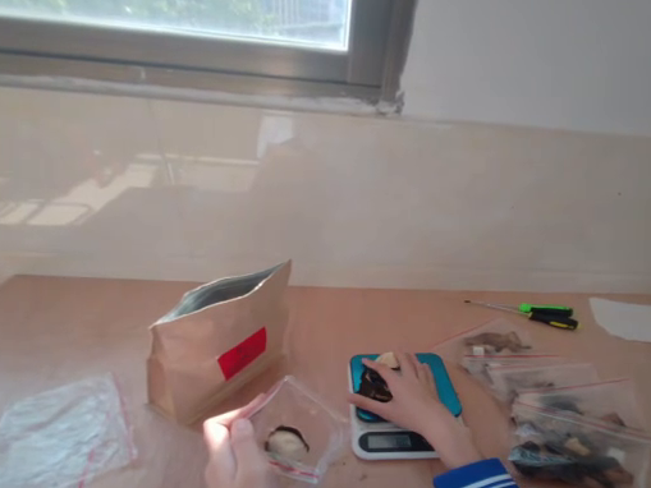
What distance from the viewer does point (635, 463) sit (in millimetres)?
365

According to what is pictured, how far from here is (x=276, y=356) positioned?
57.0 centimetres

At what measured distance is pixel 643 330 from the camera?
0.623 meters

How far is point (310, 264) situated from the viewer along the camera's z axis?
0.755 meters

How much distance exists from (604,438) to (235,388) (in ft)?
1.463

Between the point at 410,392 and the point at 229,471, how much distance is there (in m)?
0.228

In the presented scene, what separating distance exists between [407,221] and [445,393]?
354 millimetres

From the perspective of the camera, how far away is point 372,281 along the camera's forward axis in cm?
74.0

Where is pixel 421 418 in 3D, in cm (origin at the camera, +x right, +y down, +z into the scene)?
(9.8, 23.9, 38.1)

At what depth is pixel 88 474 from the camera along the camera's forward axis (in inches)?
15.34

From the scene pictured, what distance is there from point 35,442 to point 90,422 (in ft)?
0.160

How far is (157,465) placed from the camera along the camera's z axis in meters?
0.401

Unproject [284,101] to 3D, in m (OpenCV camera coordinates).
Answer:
(-0.048, -0.231, 0.564)

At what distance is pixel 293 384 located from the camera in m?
0.363

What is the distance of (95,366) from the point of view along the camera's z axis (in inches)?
21.27

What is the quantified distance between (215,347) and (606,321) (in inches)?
25.86

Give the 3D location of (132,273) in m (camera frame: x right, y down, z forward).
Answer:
(-0.324, 0.071, 0.733)

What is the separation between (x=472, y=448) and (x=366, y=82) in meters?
0.575
